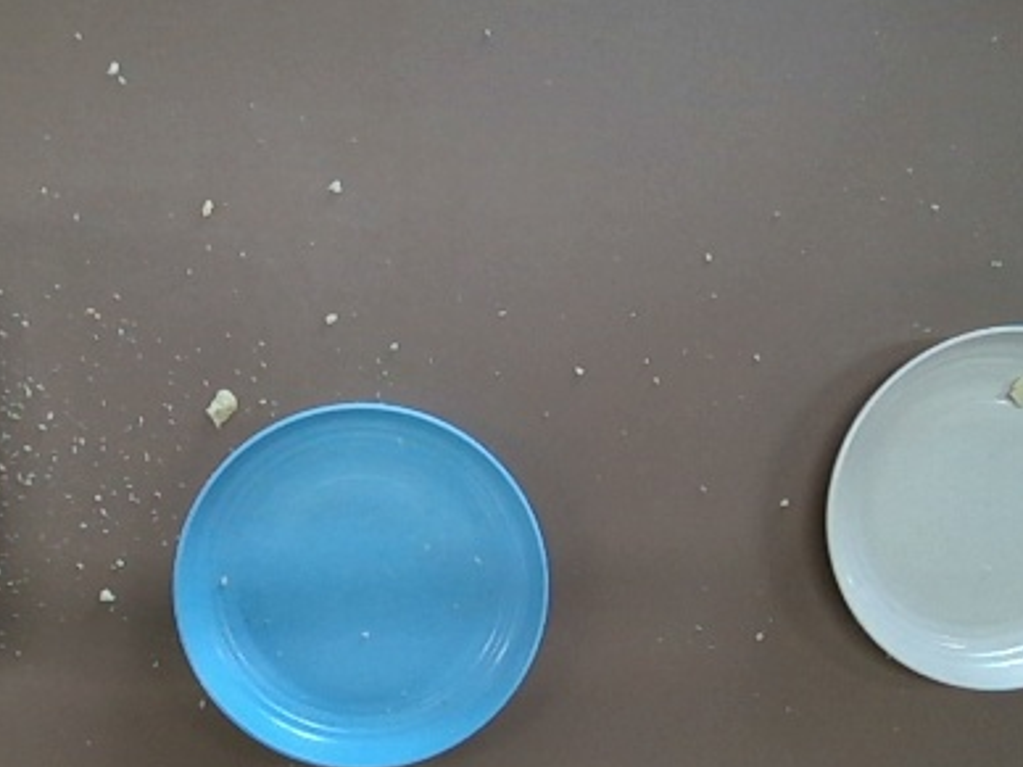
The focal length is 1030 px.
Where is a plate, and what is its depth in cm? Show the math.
Pixel: (1011, 491)
Opposite edges: (1008, 328), (1008, 689)
Apparent size = 689 - 328 = 361 px
Physical size ≈ 19.7 cm
Distance = focal length × physical size / apparent size = 1030 × 19.7 / 361 = 56.2 cm
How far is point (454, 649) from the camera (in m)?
0.558
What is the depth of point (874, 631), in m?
0.550
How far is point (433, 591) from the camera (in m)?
0.557
